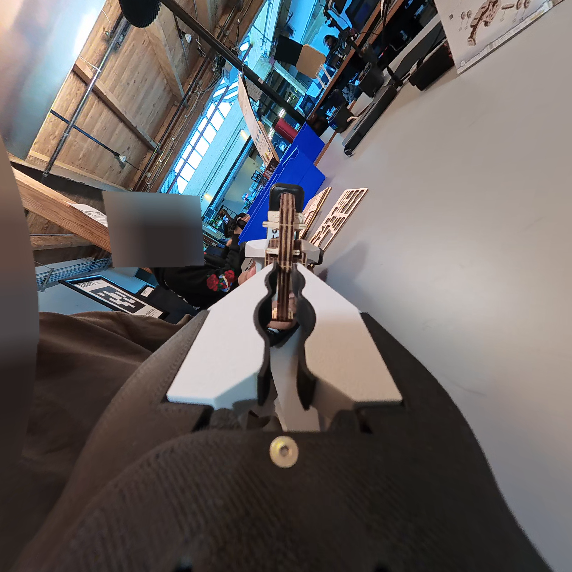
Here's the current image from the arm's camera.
[request] In terms of distance to the camera, which is greater: point 318,132 or the model @ 284,241?
a. point 318,132
b. the model @ 284,241
[reply] a
[request] In terms of distance to the camera, which is greater: the blue bin @ 287,173 or the table @ 464,247?
a. the blue bin
b. the table
[reply] a
[request] In terms of distance to the camera, which is greater: the instruction sheet @ 483,28 or point 11,97?
a. point 11,97
b. the instruction sheet @ 483,28
[reply] a
[request] In terms of distance to the camera, which is greater: point 469,56 or point 99,312?
a. point 99,312
b. point 469,56
[reply] a
[request] In terms of distance to the camera, which is greater: point 290,52 or point 119,43?
a. point 119,43
b. point 290,52
[reply] a
[request] Where along the depth axis is point 522,355, counting from the camera?
a. 2.5 inches
b. 12.1 inches
c. 7.1 inches
d. 4.2 inches
[reply] d
